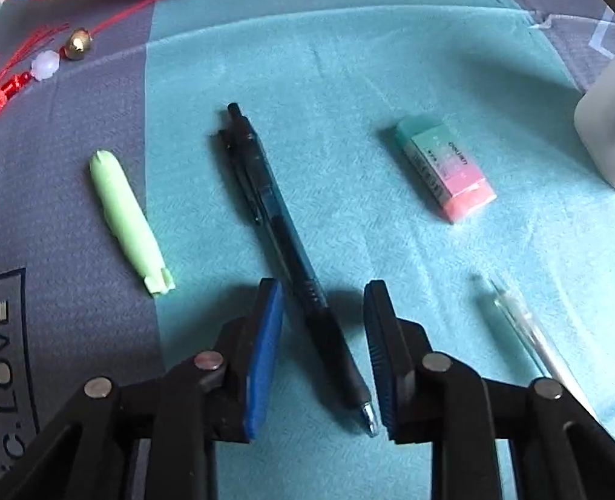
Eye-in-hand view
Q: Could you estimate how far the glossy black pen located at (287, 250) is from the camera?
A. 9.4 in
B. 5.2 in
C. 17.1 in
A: B
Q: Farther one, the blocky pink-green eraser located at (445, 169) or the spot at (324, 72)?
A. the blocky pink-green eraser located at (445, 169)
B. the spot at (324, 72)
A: B
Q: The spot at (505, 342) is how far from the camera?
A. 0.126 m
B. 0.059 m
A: A
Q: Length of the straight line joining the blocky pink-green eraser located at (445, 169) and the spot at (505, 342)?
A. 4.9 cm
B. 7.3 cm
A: B
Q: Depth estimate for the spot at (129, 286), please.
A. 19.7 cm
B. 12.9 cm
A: B
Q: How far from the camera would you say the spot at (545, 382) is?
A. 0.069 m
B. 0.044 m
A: A
